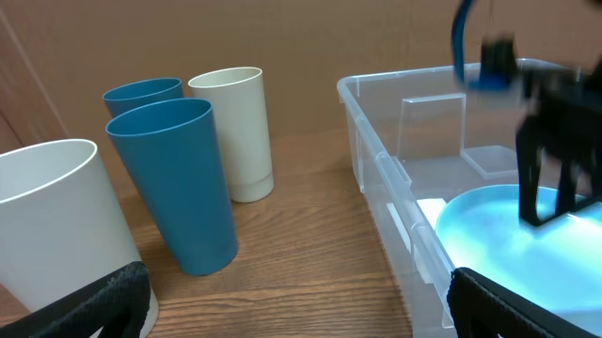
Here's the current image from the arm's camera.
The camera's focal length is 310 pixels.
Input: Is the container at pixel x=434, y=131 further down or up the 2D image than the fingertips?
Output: The container at pixel x=434, y=131 is further up in the 2D image.
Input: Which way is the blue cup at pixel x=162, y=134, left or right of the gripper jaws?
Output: Hmm, left.
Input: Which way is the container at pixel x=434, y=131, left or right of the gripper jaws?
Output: Hmm, right.
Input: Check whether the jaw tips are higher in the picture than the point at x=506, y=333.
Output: Yes.
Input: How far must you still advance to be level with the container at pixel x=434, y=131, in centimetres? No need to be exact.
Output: 37 cm in the pointing direction.
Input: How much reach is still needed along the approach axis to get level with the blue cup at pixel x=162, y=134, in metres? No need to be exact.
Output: 0.15 m in the pointing direction.
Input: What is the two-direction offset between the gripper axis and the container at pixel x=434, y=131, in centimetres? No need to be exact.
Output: Move the gripper 20 cm right and 8 cm down.
